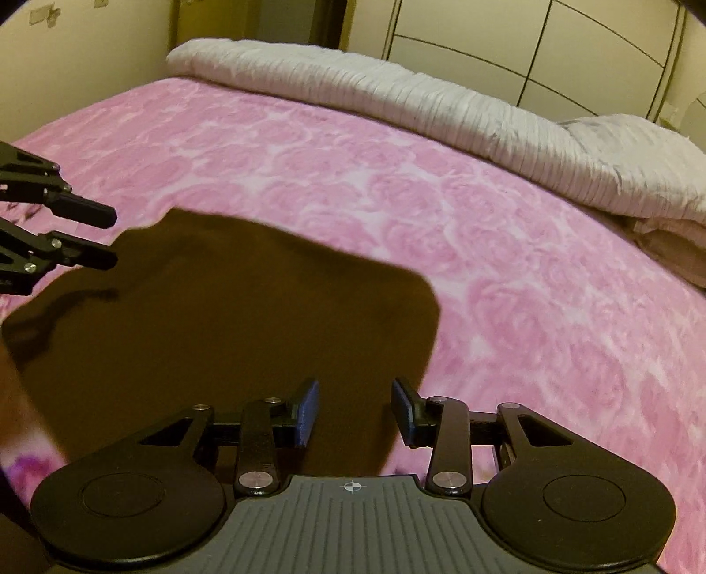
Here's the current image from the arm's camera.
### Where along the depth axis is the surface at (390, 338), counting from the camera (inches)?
The camera is 8.6 inches from the surface at (390, 338).

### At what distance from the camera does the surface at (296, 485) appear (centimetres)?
5.6 centimetres, roughly.

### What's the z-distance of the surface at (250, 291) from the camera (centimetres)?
About 22.2 centimetres.

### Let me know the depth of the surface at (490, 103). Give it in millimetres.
Estimated at 642 millimetres.

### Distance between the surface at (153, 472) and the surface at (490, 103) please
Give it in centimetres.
Roughly 87.6 centimetres in a straight line.

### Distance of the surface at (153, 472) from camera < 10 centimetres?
yes

